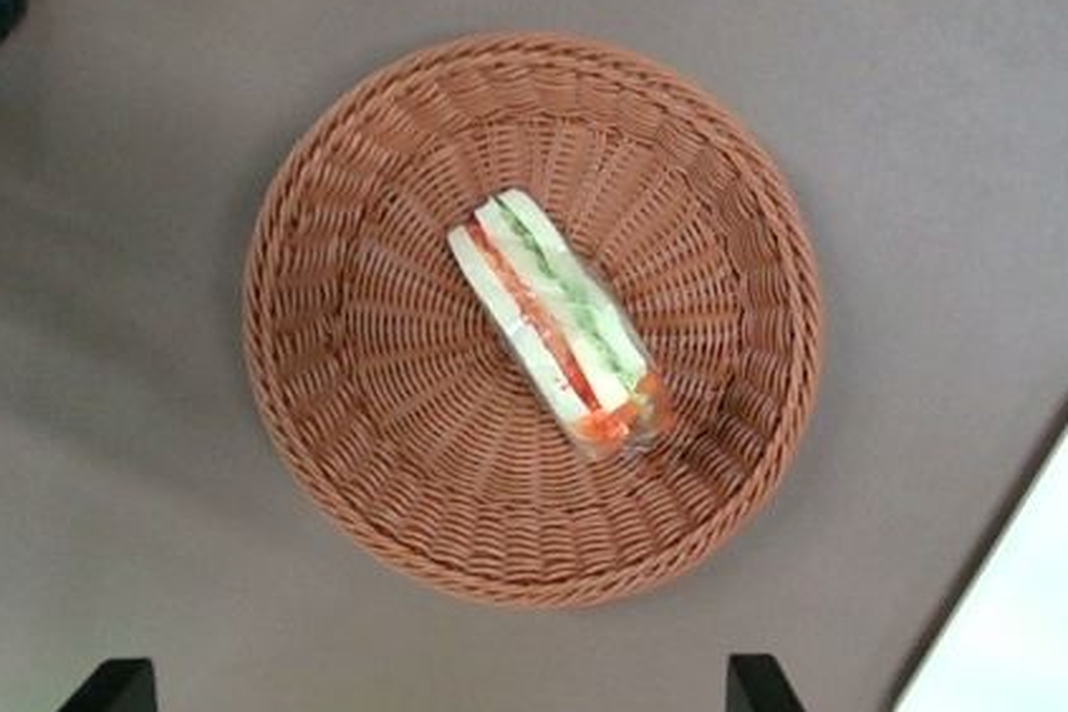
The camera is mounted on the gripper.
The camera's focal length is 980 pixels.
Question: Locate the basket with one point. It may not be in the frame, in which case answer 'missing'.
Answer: (382, 460)

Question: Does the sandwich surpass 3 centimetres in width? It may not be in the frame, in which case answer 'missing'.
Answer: Yes

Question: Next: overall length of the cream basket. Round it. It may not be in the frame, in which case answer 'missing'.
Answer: missing

